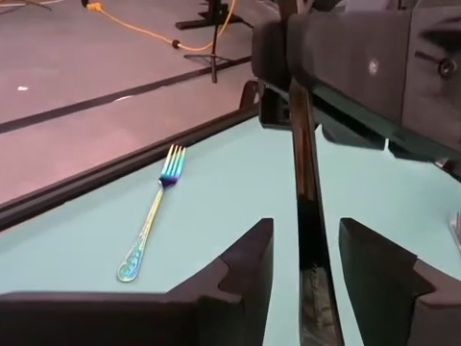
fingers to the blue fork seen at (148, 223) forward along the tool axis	24.3 cm
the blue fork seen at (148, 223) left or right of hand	left
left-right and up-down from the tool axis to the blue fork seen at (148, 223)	17.0 cm left; 13.1 cm down
